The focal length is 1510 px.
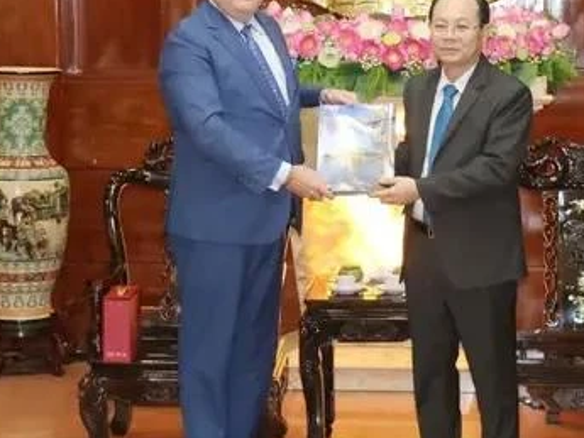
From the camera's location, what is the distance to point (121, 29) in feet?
22.3

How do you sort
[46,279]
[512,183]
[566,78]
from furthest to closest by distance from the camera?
[46,279] → [566,78] → [512,183]

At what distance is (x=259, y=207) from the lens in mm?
4172

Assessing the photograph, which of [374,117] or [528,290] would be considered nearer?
[374,117]

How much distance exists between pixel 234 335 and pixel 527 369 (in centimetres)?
96

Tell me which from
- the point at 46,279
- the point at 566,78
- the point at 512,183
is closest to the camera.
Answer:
the point at 512,183

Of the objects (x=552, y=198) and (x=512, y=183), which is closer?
(x=512, y=183)

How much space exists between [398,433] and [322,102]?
4.25ft

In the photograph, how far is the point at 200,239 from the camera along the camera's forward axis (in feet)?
13.7

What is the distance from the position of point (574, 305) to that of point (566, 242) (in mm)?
215

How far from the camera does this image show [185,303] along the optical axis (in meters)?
4.25

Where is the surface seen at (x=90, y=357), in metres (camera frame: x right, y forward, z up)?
(-0.64, 4.85, -0.44)

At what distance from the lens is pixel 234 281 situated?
4.19 metres

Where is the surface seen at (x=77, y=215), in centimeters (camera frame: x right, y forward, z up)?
(-94, 667, 2)

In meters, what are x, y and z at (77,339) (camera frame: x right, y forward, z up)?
(-0.92, 6.60, -0.52)

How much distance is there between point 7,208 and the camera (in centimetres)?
602

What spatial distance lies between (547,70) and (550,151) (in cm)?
35

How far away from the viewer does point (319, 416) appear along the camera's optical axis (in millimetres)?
4757

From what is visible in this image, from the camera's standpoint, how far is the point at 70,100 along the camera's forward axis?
663cm

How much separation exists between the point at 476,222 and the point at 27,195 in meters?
2.46

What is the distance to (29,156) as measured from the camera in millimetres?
6057

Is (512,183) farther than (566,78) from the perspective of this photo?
No

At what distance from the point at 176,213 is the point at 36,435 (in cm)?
136
